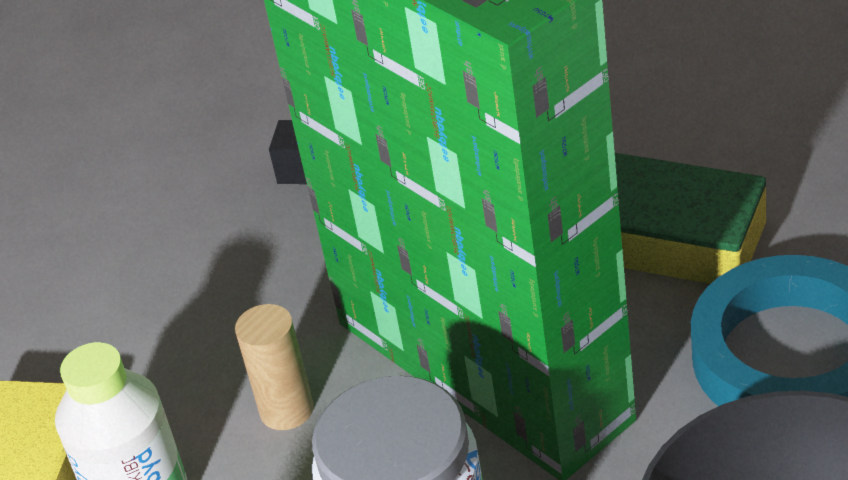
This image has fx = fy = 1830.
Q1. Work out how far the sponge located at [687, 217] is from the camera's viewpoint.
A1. 1.034 m.

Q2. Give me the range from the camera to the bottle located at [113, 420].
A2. 0.907 m.

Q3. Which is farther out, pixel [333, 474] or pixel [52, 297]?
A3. Pixel [52, 297].

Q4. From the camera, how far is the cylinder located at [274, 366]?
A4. 0.970 m.

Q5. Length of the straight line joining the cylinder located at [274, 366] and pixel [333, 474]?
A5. 0.174 m.

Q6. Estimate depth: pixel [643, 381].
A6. 0.996 m.

